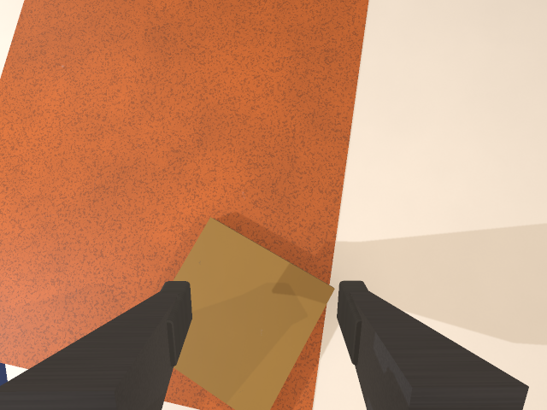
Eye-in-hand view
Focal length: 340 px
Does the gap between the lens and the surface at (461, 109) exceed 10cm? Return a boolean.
True
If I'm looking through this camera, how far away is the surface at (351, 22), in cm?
Looks like 20.7cm.
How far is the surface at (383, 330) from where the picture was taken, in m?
Roughly 0.106m from the viewpoint.
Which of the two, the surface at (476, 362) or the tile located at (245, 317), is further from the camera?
Probably the tile located at (245, 317).
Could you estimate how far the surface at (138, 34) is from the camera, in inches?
That's 8.7in.
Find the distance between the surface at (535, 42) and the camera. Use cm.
Around 19.3cm.
